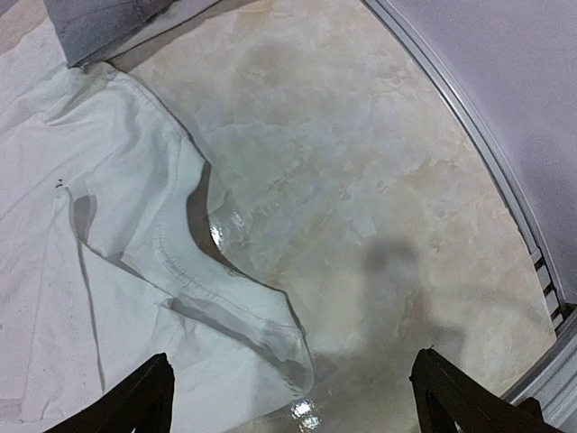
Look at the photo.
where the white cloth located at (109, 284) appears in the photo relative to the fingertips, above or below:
above
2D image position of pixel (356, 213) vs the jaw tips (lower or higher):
higher
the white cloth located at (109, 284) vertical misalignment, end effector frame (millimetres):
41 down
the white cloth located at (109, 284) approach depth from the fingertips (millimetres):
95
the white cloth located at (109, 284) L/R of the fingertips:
left
